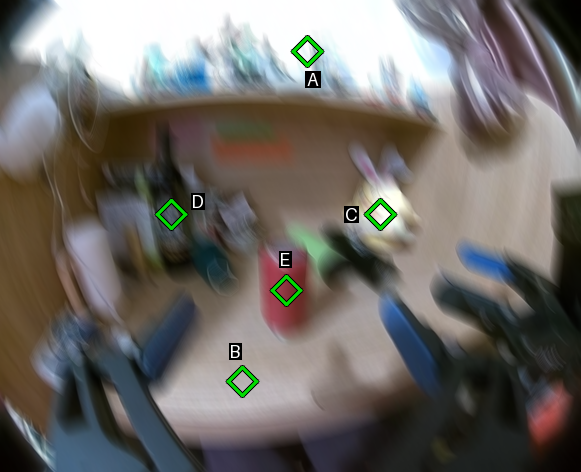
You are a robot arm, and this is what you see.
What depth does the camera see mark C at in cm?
54.3 centimeters.

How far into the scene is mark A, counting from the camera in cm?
43.4 centimeters.

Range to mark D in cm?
37.6 centimeters.

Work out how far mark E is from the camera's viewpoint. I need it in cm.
25.6 centimeters.

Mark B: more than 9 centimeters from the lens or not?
Yep.

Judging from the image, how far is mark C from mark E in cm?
39.0 centimeters.

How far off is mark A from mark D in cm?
51.5 centimeters.

